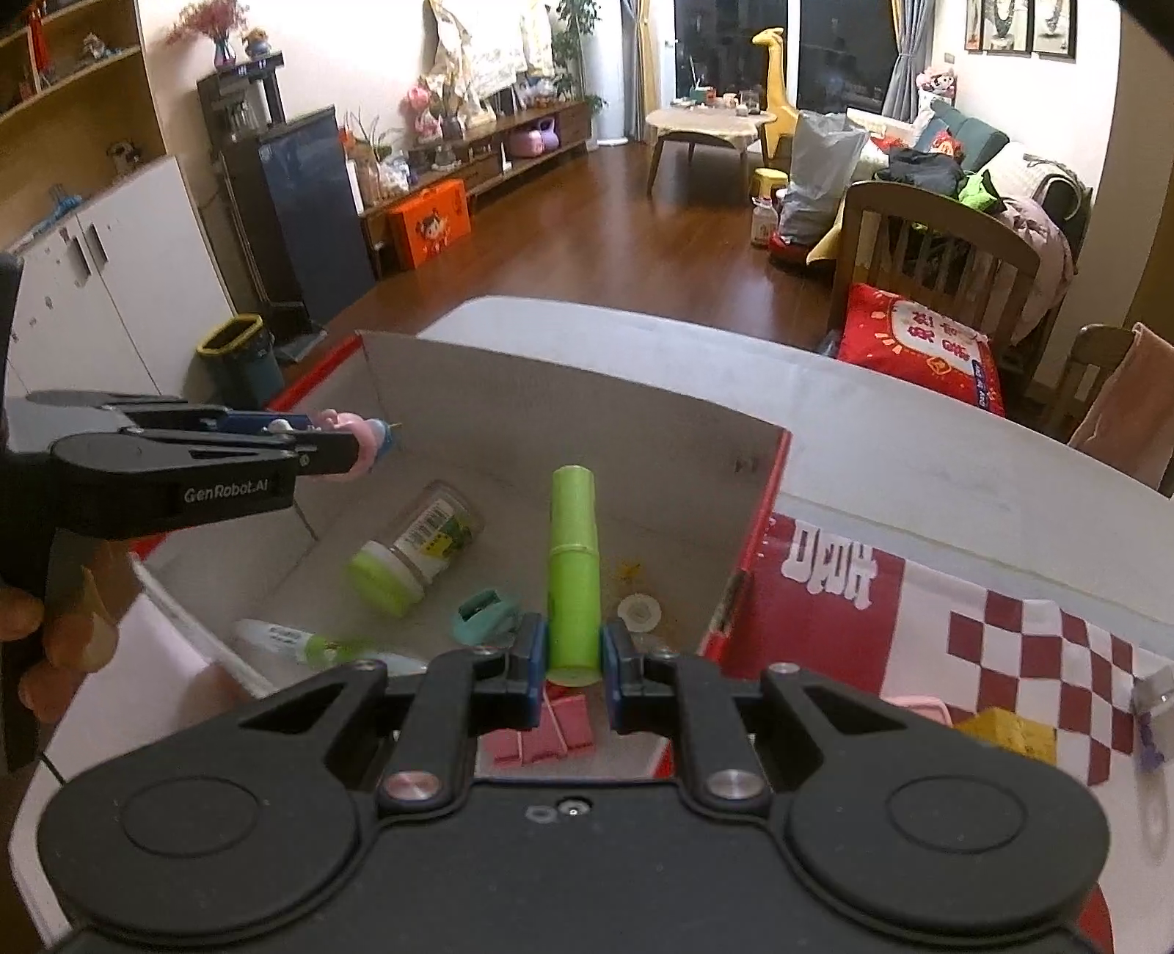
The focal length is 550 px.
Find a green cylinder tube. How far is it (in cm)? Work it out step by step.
Pixel: (574, 573)
Edge pixels: (547, 576), (600, 576)
Span in pixels = 600 - 547 = 53 px
Physical span ≈ 1.5 cm
Distance from the camera = focal length × physical span / span in pixels = 550 × 1.5 / 53 = 15.6 cm
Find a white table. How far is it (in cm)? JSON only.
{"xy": [918, 441], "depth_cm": 38.3}
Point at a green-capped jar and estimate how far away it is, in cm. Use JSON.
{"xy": [415, 547], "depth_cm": 29.7}
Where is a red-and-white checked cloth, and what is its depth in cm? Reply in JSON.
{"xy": [1028, 646], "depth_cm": 25.2}
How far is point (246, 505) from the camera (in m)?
0.151
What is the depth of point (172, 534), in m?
0.242
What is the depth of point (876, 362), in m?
0.802
